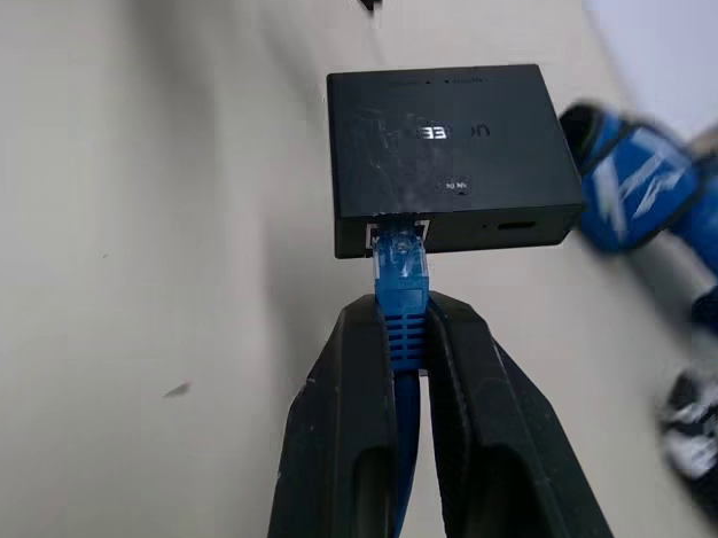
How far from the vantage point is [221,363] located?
0.136 m

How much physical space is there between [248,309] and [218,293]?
11mm

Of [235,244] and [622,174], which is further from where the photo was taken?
[622,174]

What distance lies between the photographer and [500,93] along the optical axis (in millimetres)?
110

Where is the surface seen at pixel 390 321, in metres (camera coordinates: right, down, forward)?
(0.006, 0.010, 0.089)

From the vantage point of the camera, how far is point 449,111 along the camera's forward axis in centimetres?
10.5

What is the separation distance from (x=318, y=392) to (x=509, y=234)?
60 mm

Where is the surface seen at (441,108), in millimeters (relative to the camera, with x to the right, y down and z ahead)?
(19, -37, 106)

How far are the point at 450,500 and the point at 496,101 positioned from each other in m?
0.087

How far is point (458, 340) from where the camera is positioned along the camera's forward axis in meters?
0.074

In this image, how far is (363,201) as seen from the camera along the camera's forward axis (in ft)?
0.306

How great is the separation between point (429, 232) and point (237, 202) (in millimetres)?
92

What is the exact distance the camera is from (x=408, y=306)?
8.9 centimetres

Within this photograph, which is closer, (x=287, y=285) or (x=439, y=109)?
(x=439, y=109)

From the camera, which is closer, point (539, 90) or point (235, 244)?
point (539, 90)

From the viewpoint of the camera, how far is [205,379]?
0.131 m

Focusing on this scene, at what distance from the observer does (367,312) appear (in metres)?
0.085
